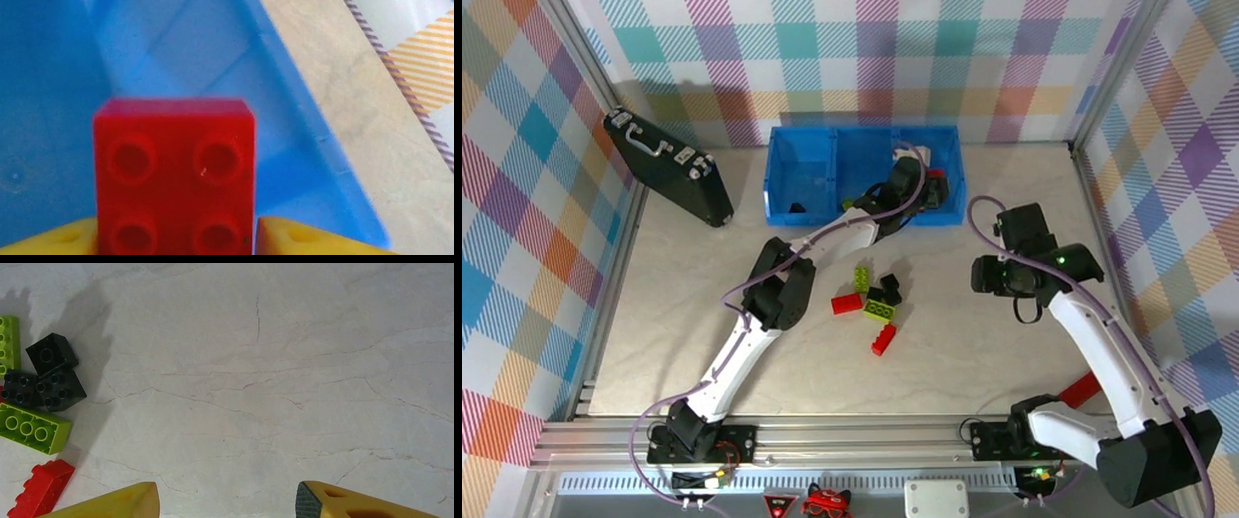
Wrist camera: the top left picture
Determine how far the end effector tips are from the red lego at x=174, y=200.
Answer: About 24 millimeters.
